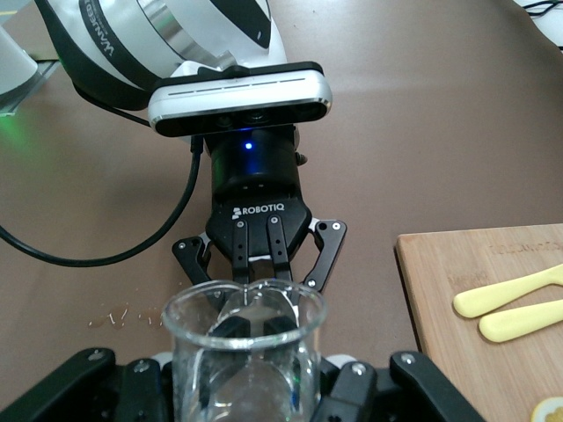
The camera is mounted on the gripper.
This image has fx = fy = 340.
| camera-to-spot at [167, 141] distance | 501 mm |
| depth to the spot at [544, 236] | 331 mm |
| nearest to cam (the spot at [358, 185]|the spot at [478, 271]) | the spot at [478, 271] |
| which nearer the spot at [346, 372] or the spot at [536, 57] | the spot at [346, 372] |
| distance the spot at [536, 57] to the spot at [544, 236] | 392 mm |
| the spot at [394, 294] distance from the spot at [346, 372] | 239 mm |
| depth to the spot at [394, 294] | 327 mm |
